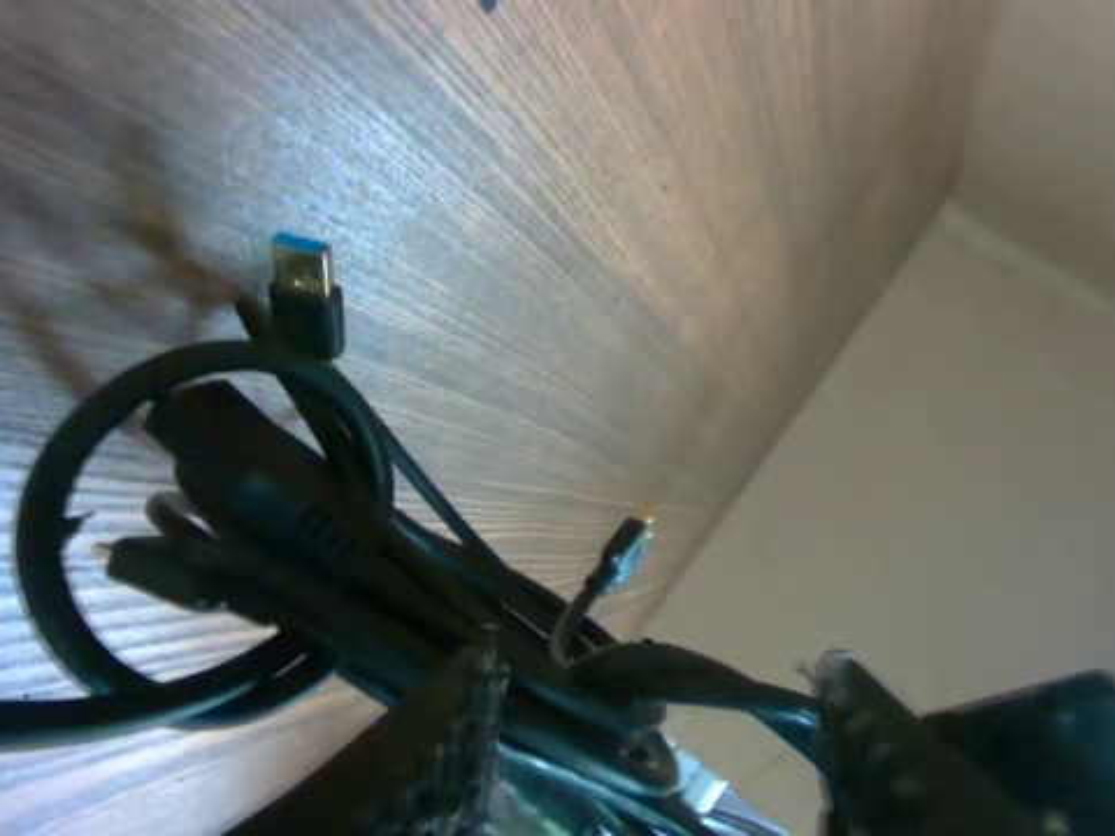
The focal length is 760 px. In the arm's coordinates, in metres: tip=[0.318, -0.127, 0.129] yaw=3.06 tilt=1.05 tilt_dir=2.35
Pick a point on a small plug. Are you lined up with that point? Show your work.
Small plug: at (307, 312)
Spot straight below the gripper: (47, 184)
Gap right in the picture ≈ 0.021 m
Gap up in the picture ≈ -0.039 m
Picture right, in the arm's axes = (cos(yaw), sin(yaw)) = (cos(3.06), sin(3.06)) = (-0.997, 0.082)
Picture up, in the arm's axes = (-sin(yaw), cos(yaw)) = (-0.082, -0.997)
Move = gap right × picture right + gap up × picture up = 0.021 × (-0.997, 0.082) + (-0.039) × (-0.082, -0.997) = (-0.018, 0.041) m
Target = tip + move = (0.318, -0.127) + (-0.018, 0.041) = (0.300, -0.086) m
Distance to move = √((-0.018)² + 0.041²) = 0.045 m
Lined up (within 0.02 m)? 0.045 ≥ 0.02, so no
